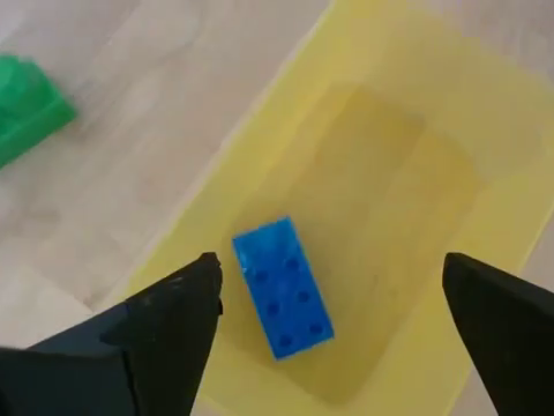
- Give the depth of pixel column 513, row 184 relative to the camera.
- 21.8 centimetres
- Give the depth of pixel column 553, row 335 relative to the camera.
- 6.3 centimetres
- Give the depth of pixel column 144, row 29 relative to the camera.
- 23.5 centimetres
